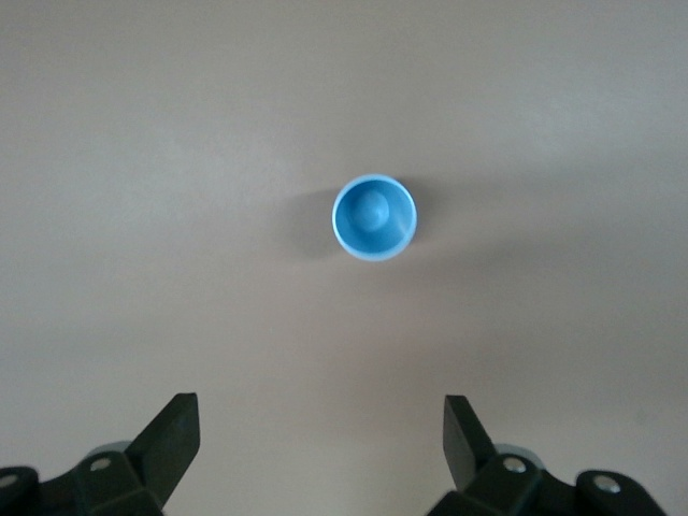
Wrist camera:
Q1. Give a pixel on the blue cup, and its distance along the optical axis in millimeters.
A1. (373, 218), 486 millimeters

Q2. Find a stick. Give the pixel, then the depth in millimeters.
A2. No stick visible

